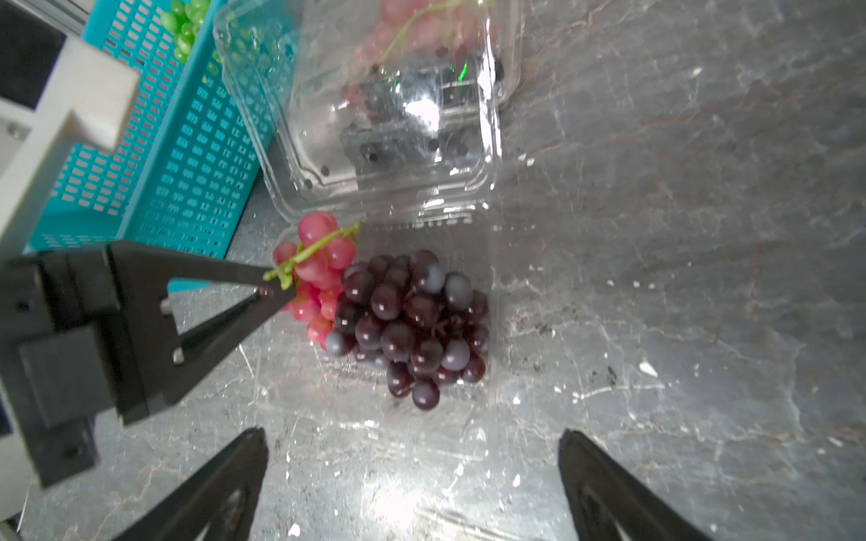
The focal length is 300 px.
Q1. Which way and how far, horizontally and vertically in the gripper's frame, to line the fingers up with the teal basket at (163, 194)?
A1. The gripper should go 21.3 centimeters to the left and 2.8 centimeters up.

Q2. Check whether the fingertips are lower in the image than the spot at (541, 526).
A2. No.

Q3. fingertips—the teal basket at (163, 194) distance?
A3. Distance is 28.6 centimeters.

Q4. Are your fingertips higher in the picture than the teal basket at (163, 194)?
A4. No.

